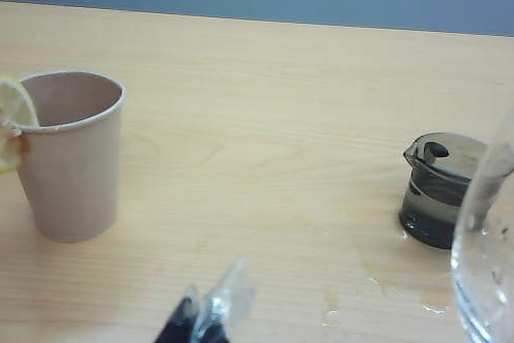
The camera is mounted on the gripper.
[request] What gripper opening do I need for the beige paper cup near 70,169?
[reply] 5.6 centimeters.
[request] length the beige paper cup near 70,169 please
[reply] 11.2 centimeters.
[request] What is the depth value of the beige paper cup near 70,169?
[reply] 27.0 centimeters.
